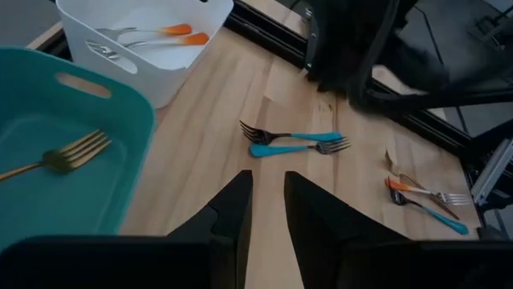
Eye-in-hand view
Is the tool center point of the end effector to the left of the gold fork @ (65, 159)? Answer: no
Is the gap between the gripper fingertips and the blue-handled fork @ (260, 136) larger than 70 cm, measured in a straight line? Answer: no
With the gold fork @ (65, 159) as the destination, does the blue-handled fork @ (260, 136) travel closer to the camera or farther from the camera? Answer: closer
